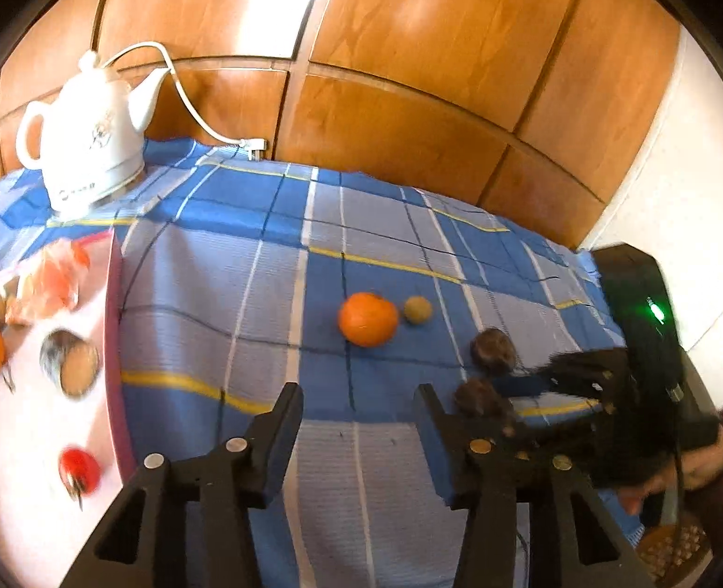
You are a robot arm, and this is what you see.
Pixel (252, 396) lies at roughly 15.0 centimetres from the camera.
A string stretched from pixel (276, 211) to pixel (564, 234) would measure 68.2 centimetres.
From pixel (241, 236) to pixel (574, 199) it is 69.2 centimetres.
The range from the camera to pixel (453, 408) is 18.7 centimetres.
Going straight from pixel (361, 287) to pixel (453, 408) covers 12.5 centimetres.
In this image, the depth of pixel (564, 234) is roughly 58.9 centimetres.
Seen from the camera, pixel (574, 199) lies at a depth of 51.4 centimetres.
